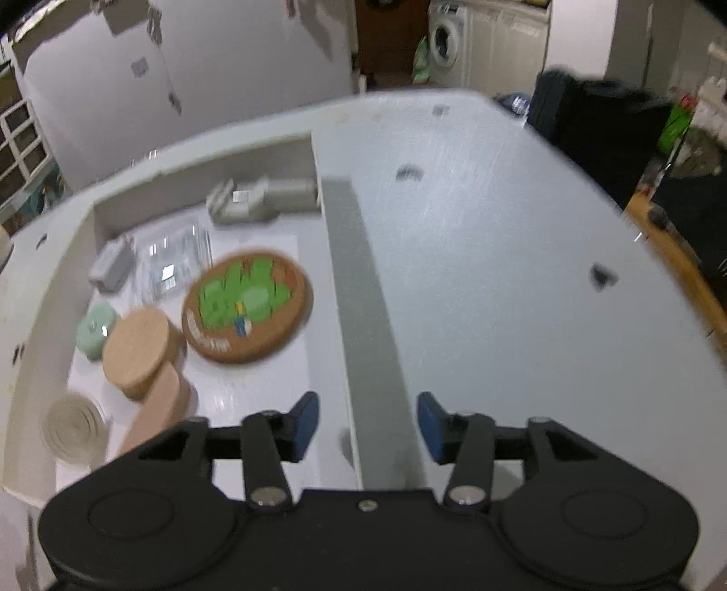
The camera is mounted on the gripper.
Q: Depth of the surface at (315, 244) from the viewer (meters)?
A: 0.265 meters or so.
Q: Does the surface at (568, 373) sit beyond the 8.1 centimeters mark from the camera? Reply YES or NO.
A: YES
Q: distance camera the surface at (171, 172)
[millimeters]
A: Somewhere near 282 millimeters.
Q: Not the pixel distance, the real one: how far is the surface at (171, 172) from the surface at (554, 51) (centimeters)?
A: They're about 178.3 centimeters apart.
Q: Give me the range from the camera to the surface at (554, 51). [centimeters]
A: About 108.7 centimeters.
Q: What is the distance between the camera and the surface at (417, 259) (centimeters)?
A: 25.1 centimeters or so.
